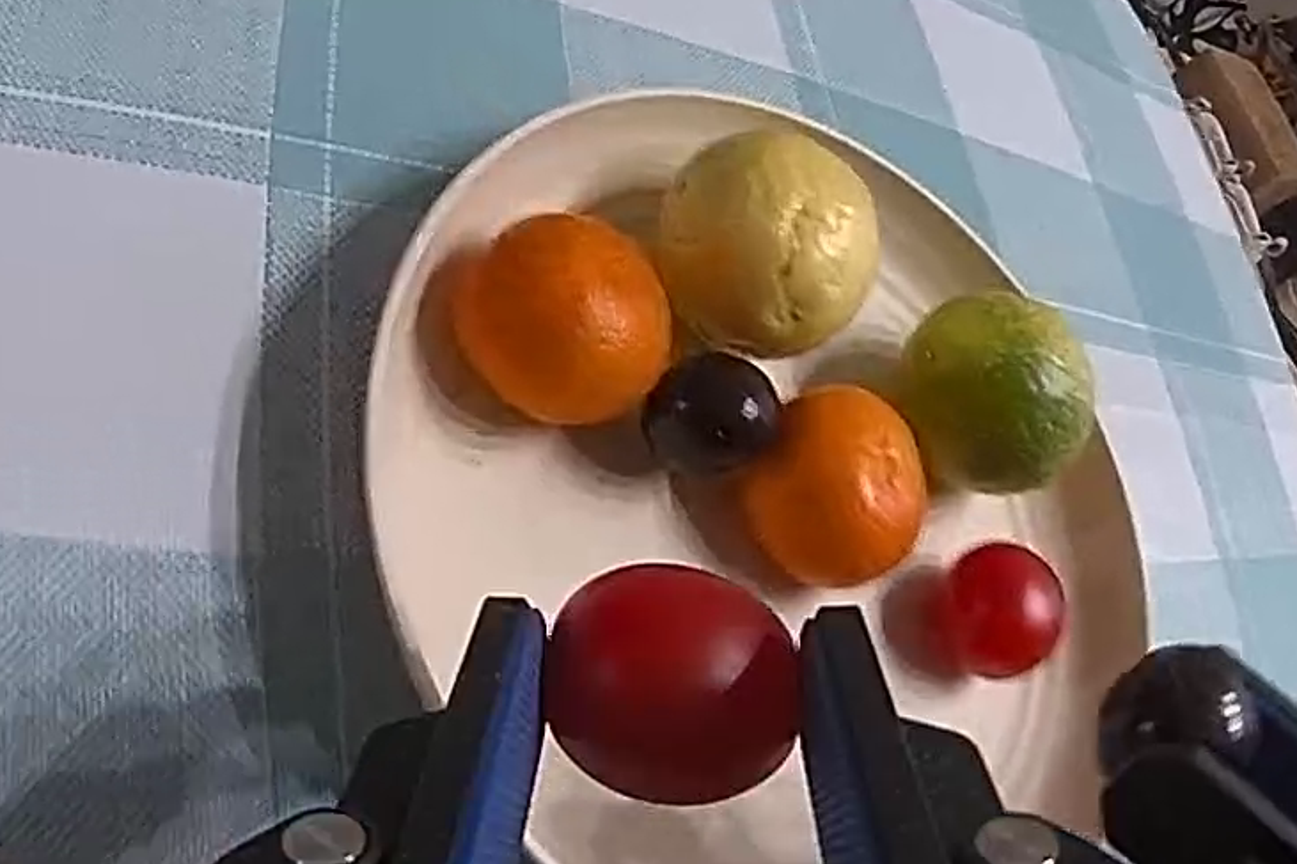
**Question:** Poking the large red tomato seen at (676, 705) so it drifts away from the green fruit seen at (996, 394): right or left side, as the camera sees it?
**Answer:** right

**Question:** If the photo were cut along a vertical line running between the green fruit seen at (996, 394) and the large red tomato seen at (676, 705), which piece would hold the green fruit seen at (996, 394), the right or left one?
**Answer:** right

**Question:** Of the two sideways gaps around the small red tomato seen at (999, 607), is the gap to the left border the smaller one?
**Answer:** no

